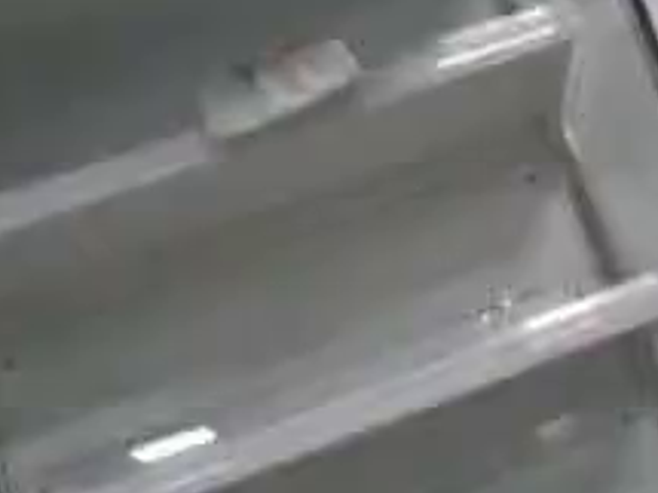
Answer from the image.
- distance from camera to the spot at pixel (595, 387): 140.0 cm.
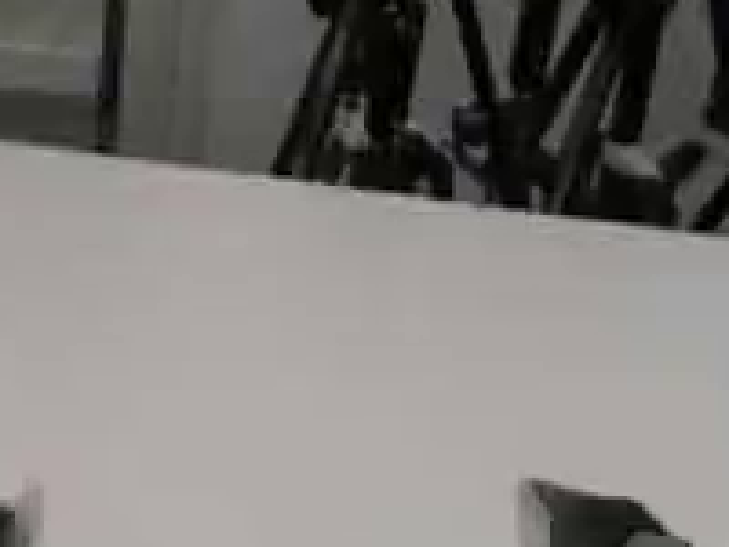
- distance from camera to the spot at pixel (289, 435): 41.1 cm.
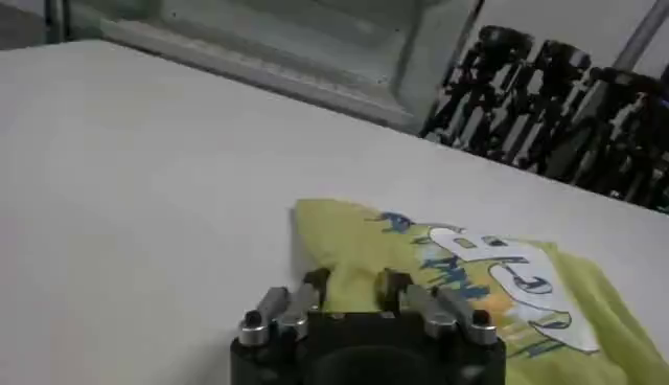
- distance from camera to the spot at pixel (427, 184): 45.1 cm.
